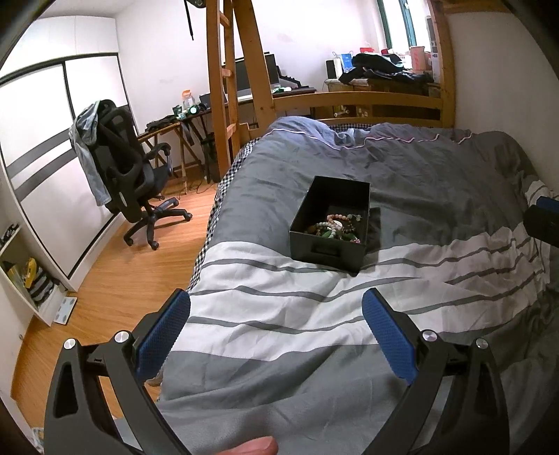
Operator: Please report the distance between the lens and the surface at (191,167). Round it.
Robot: Approx. 88 inches
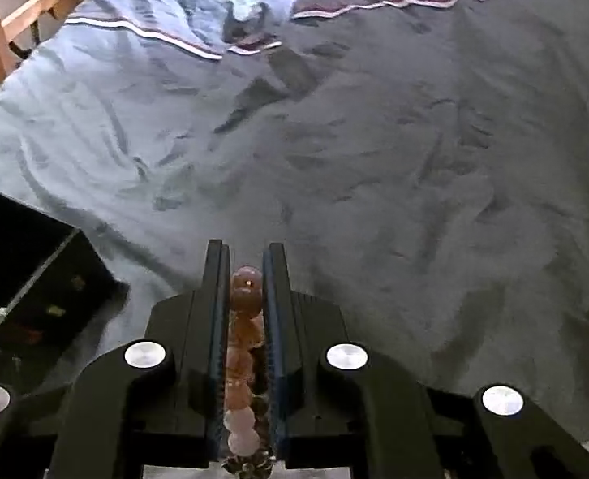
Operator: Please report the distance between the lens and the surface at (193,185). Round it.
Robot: Approx. 17 inches
